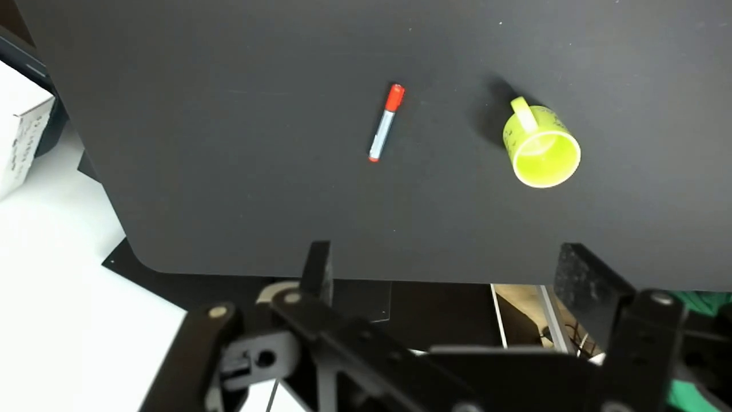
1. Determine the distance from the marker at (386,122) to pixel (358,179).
12.5 centimetres.
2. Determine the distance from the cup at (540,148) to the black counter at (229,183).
53.1 centimetres.
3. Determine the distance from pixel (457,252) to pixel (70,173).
109.5 centimetres.
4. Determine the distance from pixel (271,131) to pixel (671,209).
68.6 centimetres.
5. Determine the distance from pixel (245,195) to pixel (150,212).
20.7 centimetres.
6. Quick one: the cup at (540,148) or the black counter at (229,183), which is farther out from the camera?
The black counter.
